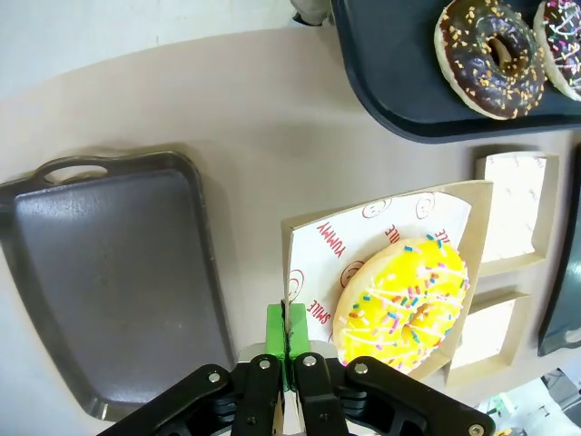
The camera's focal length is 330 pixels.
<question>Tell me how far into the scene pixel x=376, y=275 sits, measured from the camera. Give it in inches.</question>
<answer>approx. 6.0 in</answer>
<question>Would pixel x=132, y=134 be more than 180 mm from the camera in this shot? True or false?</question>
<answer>true</answer>
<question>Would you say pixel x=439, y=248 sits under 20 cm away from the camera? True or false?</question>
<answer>true</answer>
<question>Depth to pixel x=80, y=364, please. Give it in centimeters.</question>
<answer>approx. 38.9 cm</answer>
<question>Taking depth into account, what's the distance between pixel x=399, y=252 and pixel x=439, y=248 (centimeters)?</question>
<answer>approx. 2.7 cm</answer>
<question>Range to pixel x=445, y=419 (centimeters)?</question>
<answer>approx. 6.9 cm</answer>
